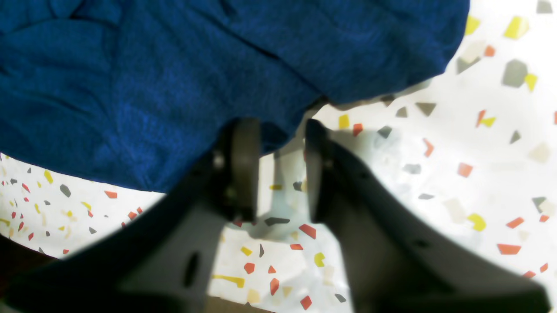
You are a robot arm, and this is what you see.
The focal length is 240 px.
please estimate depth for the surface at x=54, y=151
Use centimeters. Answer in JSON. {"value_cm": 21.8}
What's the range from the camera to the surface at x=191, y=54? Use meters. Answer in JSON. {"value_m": 0.130}
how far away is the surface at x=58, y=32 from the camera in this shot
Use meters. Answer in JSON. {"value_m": 0.171}
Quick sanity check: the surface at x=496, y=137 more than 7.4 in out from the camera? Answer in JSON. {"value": false}
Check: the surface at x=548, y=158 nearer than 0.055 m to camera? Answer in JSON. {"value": false}
